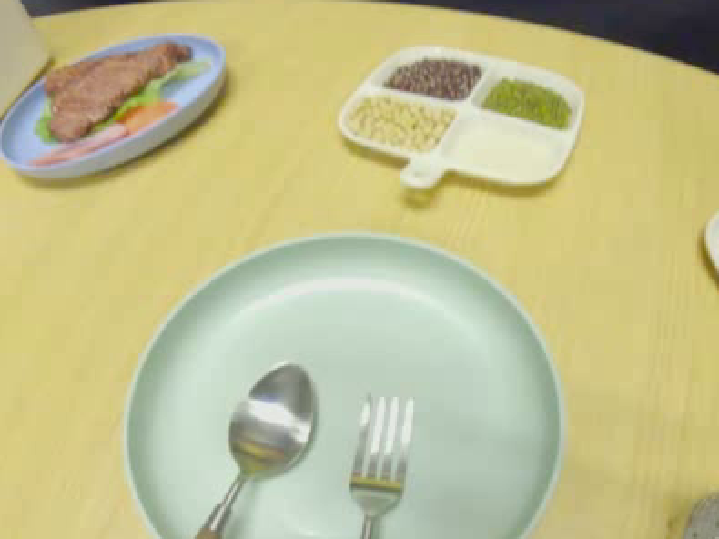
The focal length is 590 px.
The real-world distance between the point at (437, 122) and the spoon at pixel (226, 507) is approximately 31 cm.
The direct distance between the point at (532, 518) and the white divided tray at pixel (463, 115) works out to 31 cm.
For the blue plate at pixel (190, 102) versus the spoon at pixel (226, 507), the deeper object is the blue plate.
